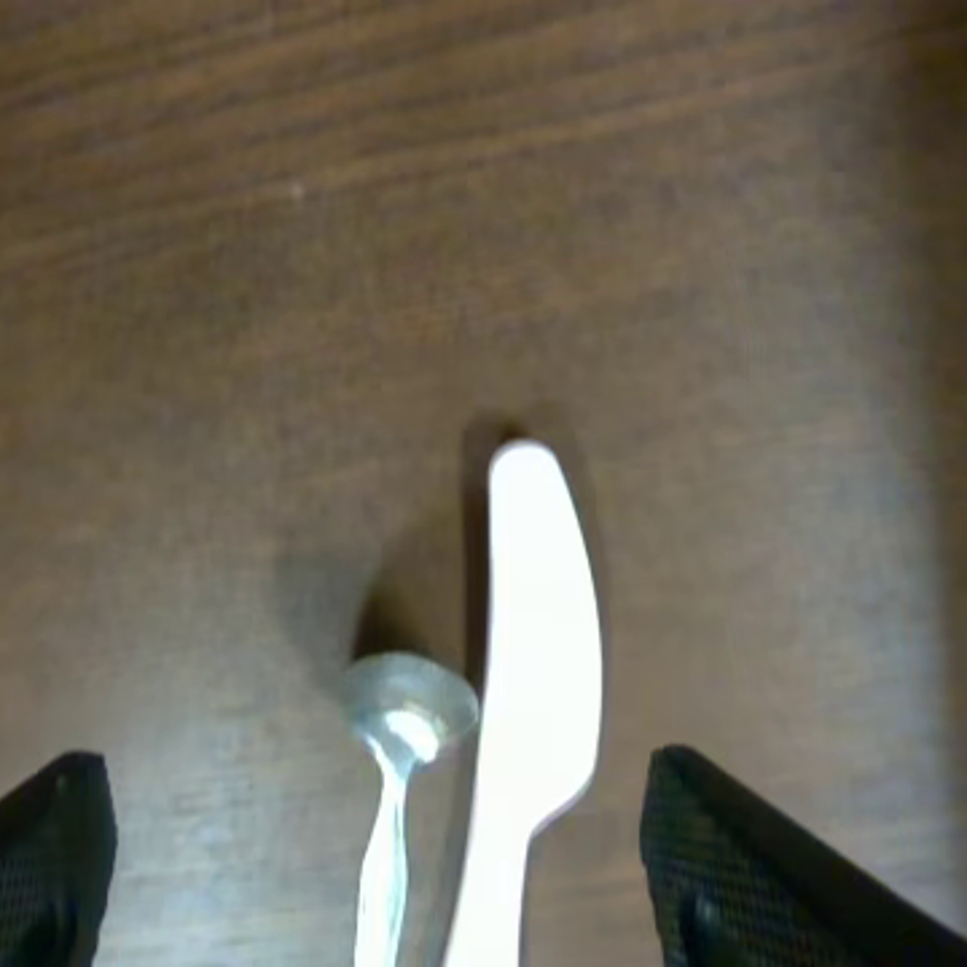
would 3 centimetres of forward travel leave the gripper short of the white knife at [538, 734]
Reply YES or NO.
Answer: YES.
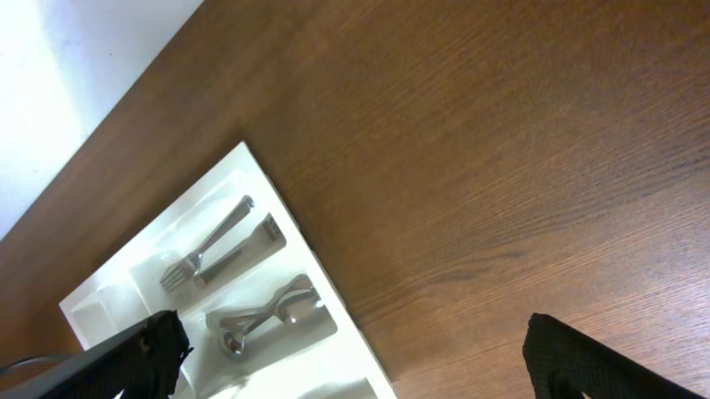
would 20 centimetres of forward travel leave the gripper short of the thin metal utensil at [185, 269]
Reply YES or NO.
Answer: YES.
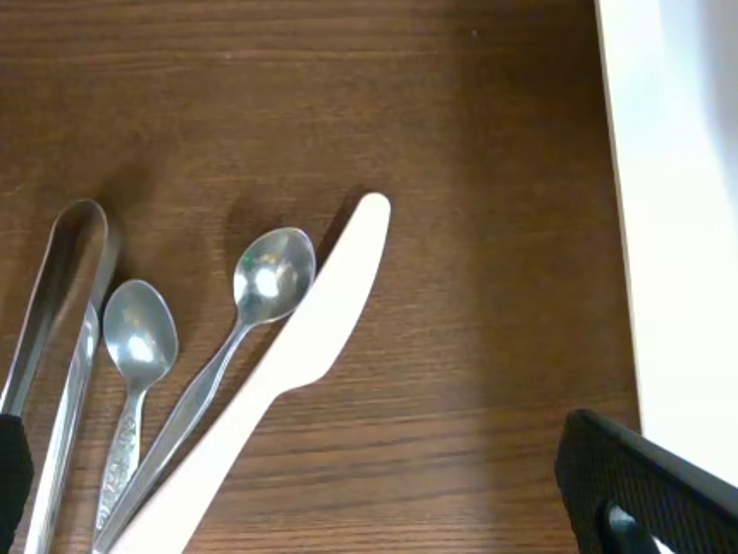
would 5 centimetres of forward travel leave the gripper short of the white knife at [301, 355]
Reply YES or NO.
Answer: YES.
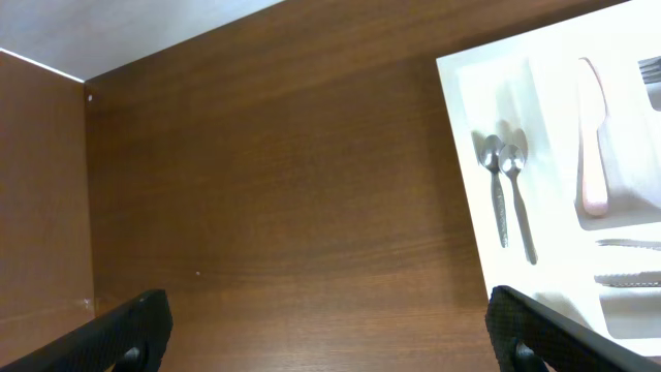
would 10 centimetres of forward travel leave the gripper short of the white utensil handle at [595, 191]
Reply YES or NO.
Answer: YES.
